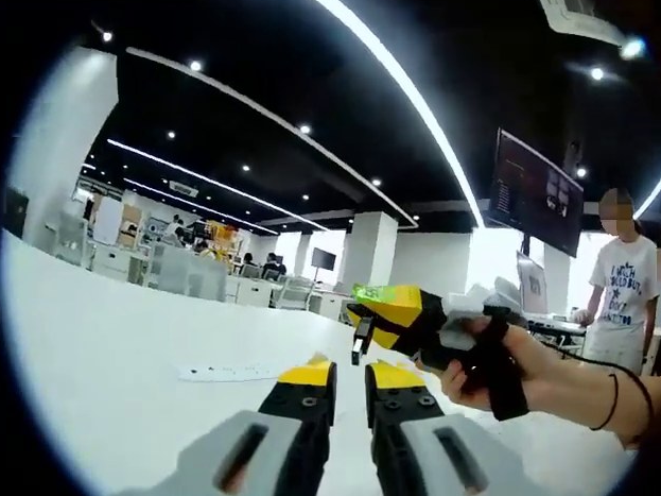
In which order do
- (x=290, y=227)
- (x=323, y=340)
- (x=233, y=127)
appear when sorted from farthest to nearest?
(x=290, y=227) > (x=233, y=127) > (x=323, y=340)

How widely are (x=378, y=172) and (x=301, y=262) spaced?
126.73 inches

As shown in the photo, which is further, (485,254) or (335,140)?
(485,254)

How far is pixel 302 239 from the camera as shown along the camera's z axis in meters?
6.104

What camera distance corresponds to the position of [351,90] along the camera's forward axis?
6.701ft

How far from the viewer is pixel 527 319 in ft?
1.553

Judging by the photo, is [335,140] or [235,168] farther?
[235,168]

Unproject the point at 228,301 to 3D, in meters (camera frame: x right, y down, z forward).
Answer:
(-1.055, 0.534, 2.088)

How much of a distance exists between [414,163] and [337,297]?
90.92 inches

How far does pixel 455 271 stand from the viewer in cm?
421.3

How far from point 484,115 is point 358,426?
275.3 centimetres

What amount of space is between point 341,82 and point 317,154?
1.470 metres

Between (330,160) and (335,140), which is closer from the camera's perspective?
(335,140)

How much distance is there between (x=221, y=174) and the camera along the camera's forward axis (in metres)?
4.483

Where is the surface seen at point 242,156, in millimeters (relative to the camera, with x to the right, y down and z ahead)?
(-1665, -1701, 3710)

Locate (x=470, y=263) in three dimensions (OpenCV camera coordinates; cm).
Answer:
(289.5, 31.6, 398.2)

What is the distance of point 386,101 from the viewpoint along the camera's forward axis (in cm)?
207.4

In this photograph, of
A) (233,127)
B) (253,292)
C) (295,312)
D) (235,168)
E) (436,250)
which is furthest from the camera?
(436,250)

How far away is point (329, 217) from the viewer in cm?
566.2

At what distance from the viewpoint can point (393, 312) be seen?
0.496 ft

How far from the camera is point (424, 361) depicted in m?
0.153

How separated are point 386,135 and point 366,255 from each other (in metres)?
2.353

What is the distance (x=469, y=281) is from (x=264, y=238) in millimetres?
5522
